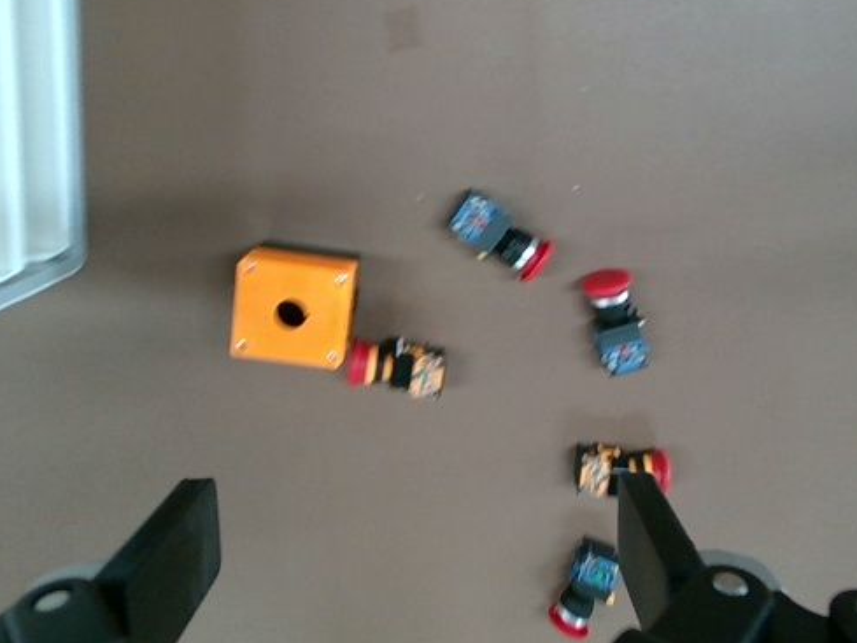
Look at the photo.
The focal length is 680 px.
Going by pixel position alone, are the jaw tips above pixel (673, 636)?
yes
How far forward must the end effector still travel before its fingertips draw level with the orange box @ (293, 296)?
0.304 m
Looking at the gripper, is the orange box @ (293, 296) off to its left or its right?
left
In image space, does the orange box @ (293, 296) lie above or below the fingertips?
above
